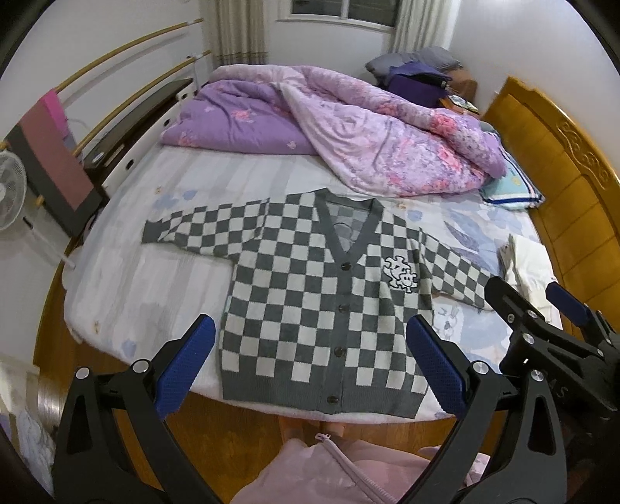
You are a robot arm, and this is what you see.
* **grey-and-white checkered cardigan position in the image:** (310, 294)
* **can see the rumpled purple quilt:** yes
